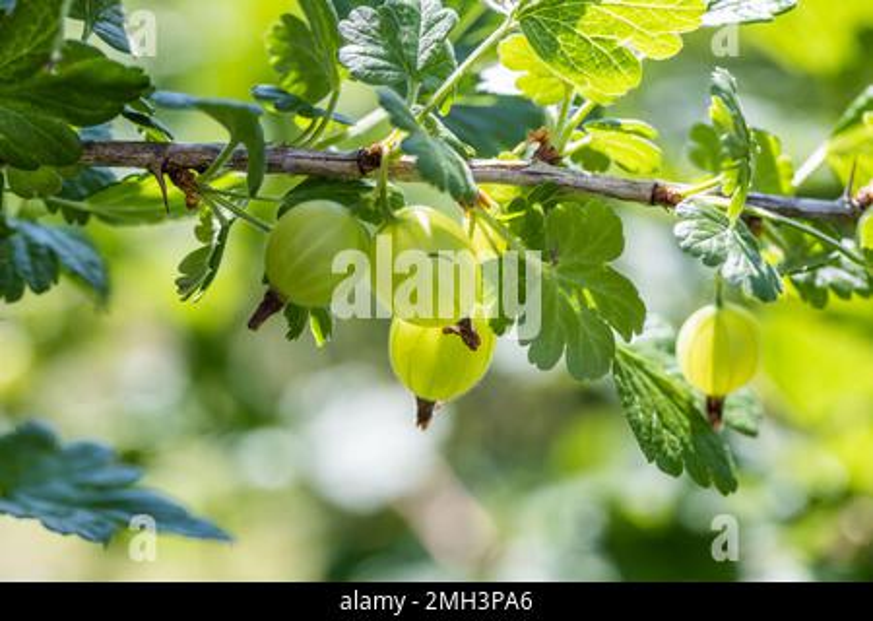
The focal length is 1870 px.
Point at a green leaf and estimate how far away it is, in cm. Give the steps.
Pixel: (582, 292)
Opposite edges: (581, 379), (588, 202)
Size in the image = √((588 - 581)² + (379 - 202)²) = 177 px
Physical size ≈ 2.7 cm
Distance from the camera = focal length · physical size / size in the image = 1870 · 2.7 / 177 = 28.5 cm
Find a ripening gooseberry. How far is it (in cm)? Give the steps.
Pixel: (425, 268)
Opposite edges: (398, 212), (451, 323)
Size in the image = √((451 - 398)² + (323 - 212)²) = 123 px
Physical size ≈ 1.7 cm
Distance from the camera = focal length · physical size / size in the image = 1870 · 1.7 / 123 = 25.8 cm
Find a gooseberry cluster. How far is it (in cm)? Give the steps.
Pixel: (412, 332)
Opposite edges: (284, 216), (489, 361)
Size in the image = √((489 - 284)² + (361 - 216)²) = 251 px
Physical size ≈ 3.6 cm
Distance from the camera = focal length · physical size / size in the image = 1870 · 3.6 / 251 = 26.8 cm
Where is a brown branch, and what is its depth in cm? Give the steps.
Pixel: (408, 171)
Opposite edges: (88, 148), (856, 212)
Size in the image = √((856 - 88)² + (212 - 148)²) = 771 px
Physical size ≈ 11.5 cm
Distance from the camera = focal length · physical size / size in the image = 1870 · 11.5 / 771 = 27.9 cm
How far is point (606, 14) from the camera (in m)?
0.28
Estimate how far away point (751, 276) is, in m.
0.27
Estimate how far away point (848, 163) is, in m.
0.34
